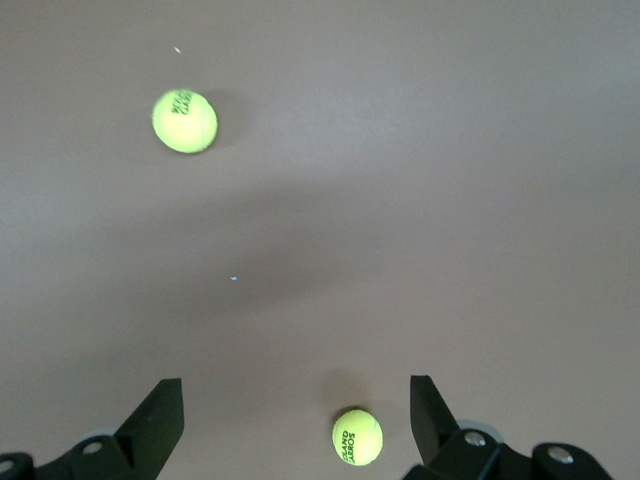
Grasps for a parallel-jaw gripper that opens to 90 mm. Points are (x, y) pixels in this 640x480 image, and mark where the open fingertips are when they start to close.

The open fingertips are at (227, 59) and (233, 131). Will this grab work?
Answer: No

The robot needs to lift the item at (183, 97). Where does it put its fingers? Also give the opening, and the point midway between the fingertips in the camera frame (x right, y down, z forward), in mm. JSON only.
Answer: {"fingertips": [[177, 159], [197, 85]], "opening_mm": 87, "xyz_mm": [-153, -135, 438]}

